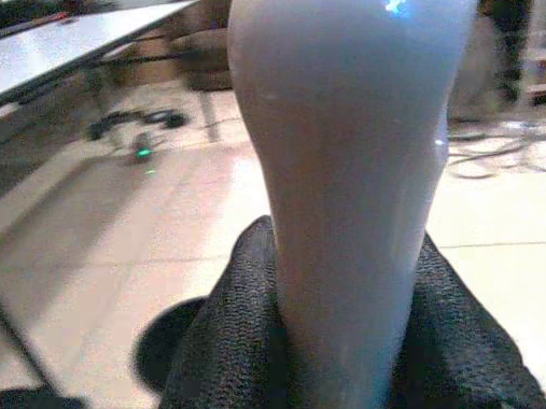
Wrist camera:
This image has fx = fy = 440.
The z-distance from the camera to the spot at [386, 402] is 6.8 cm.
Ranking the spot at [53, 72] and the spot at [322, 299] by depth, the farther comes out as the spot at [53, 72].
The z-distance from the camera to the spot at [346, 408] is 6.5 cm.
